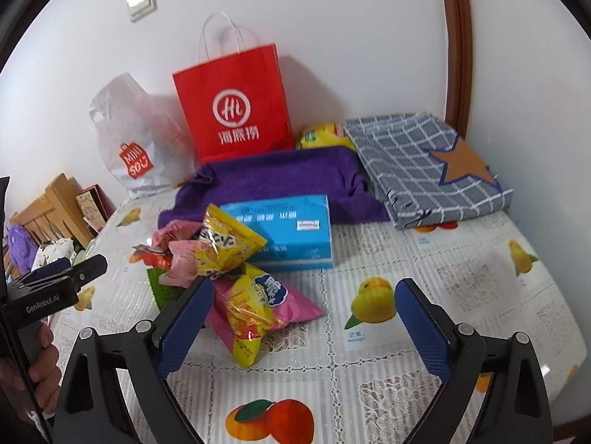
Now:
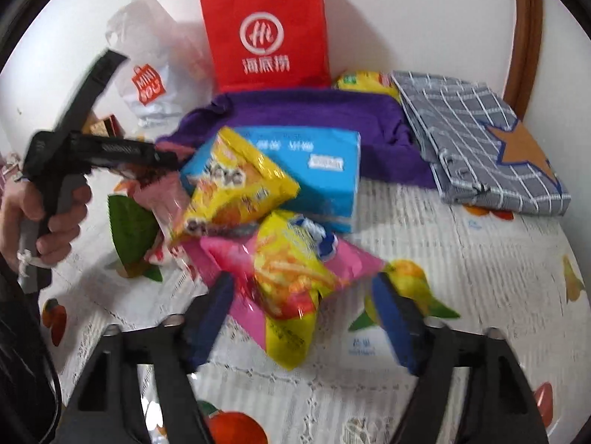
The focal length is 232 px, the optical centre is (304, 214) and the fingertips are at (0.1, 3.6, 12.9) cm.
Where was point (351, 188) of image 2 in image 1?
[327, 239]
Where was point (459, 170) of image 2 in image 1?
[403, 205]
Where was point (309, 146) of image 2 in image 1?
[294, 214]
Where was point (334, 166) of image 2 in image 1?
[313, 226]
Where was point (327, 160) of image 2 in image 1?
[308, 223]
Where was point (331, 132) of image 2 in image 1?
[306, 199]
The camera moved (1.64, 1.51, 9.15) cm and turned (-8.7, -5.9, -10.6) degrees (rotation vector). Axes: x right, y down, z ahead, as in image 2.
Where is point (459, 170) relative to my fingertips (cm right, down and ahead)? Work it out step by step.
Same point in image 1: (403, 205)
Lens distortion: too large to triangulate
Depth ≈ 19.7 cm
Right of the camera ≈ 16.0 cm
Down from the camera ≈ -4.5 cm
From the fingertips = (right, down, depth) - fingertips = (16.0, -4.5, 19.7) - (0.1, 3.6, 12.9) = (15.9, -8.1, 6.8) cm
If I closed now, would that point be between the fingertips? no
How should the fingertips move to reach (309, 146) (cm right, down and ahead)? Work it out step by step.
Same point in image 1: (294, 214)
Lens distortion: small
Without the rotation = (294, 214) rotated by (8.7, 5.9, 10.6) degrees = (321, 179)
Parallax in y = 179 - 146 = 33 px
Pixels from centre = 179 - 214 = -35 px
Depth = (focal length × move down - pixels from centre × move ahead) / parallax = (232 × 1.51 - (-35) × 9.15) / 33 = (350.32 - (-320.25)) / 33 = 670.57 / 33 = 20.3 cm
Right of the camera ≈ 0.5 cm
Down from the camera ≈ -6.1 cm
From the fingertips = (right, down, depth) - fingertips = (0.5, -6.1, 20.3) - (0.1, 3.6, 12.9) = (0.4, -9.7, 7.4) cm
If I closed now, would that point be between the fingertips? no
